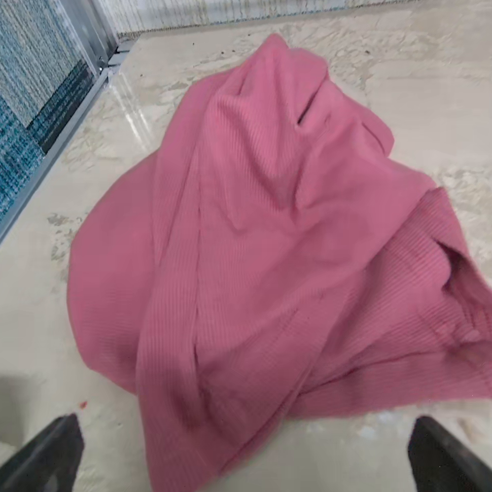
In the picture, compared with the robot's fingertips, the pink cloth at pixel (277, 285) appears higher.
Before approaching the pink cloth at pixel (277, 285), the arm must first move 1.6 centimeters to the right and 0.3 centimeters up.
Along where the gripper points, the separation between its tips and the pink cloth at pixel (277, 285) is 6.6 centimeters.
